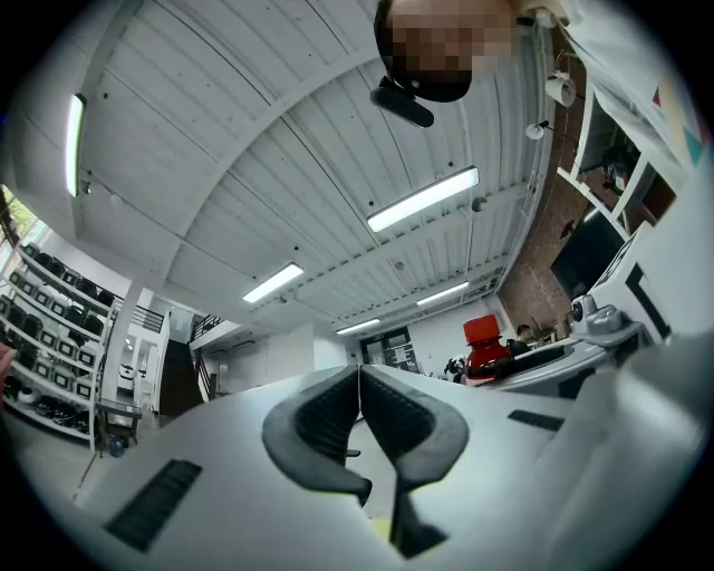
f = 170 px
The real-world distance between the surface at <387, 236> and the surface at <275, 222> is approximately 1.45 m.
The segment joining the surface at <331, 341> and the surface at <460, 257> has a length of 3.58 m.
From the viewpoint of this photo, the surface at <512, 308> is 3.51 m away.
